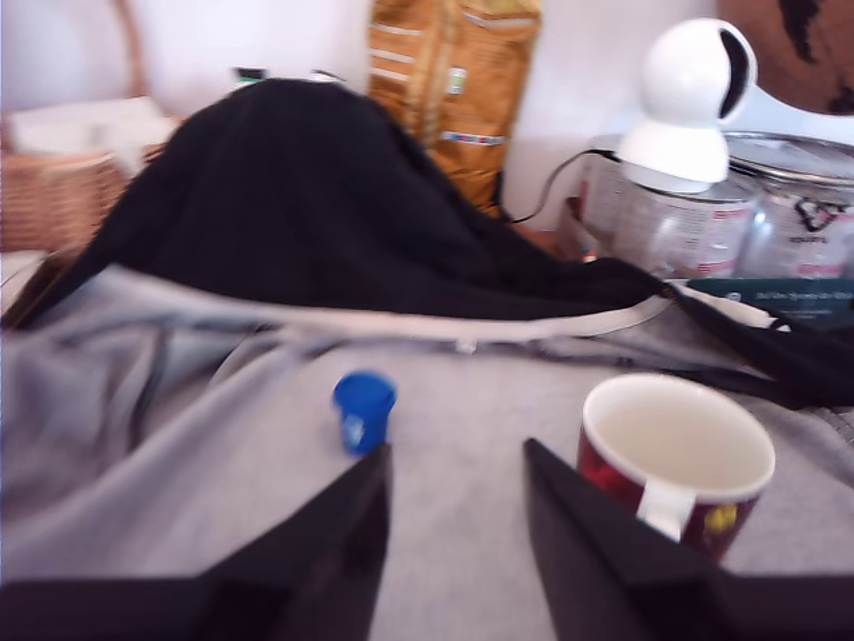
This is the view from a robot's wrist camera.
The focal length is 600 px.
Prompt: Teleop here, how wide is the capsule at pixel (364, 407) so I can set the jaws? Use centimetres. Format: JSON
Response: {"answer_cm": 3.0}

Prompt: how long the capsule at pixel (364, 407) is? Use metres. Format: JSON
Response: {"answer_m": 0.050}

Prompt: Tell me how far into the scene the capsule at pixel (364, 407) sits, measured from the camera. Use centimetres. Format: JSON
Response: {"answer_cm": 34.3}

